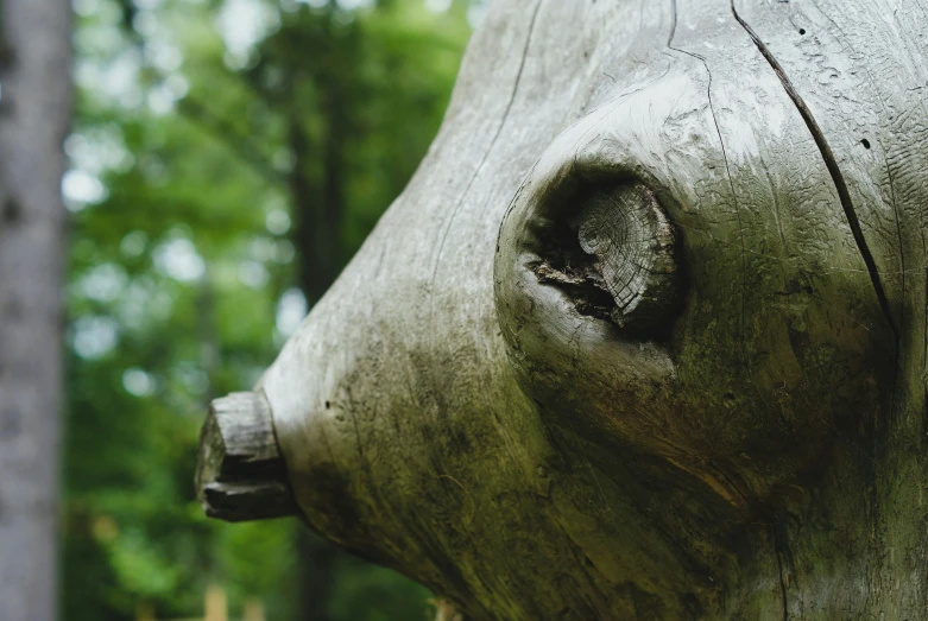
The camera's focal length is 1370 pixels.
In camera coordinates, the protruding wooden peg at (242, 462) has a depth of 56.2 cm.
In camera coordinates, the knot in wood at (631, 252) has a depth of 43.5 cm.
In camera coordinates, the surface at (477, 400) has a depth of 50.8 cm.
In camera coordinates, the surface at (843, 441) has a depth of 43.5 cm.
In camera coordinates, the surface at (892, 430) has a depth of 42.8 cm.
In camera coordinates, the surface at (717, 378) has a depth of 43.1 cm.
